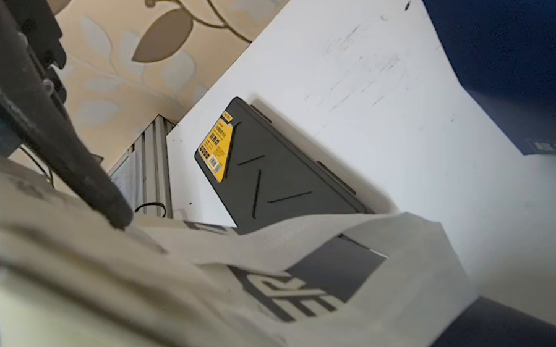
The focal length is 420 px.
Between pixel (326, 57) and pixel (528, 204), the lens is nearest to pixel (528, 204).
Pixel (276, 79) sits 506 millimeters from the camera.
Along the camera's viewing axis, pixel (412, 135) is 344 millimeters out.
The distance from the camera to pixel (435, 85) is 350 millimeters.
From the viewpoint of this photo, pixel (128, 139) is 726 millimeters away.
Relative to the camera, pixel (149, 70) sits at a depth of 656 millimeters.
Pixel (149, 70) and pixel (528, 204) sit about 544 millimeters from each other.
